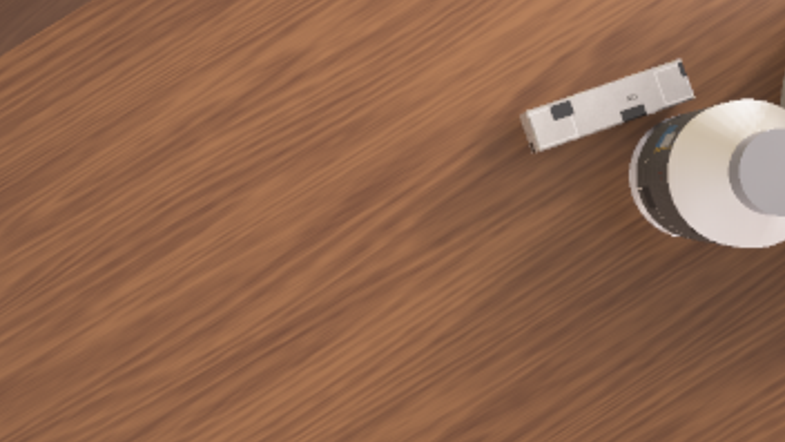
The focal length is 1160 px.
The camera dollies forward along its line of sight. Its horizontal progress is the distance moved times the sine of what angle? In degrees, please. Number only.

2

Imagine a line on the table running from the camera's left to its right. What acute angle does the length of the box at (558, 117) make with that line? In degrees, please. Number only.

19

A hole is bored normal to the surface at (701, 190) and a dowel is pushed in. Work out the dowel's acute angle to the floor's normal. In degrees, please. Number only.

59

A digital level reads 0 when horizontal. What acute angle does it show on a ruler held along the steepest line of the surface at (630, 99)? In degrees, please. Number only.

0

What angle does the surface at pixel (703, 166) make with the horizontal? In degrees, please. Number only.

59

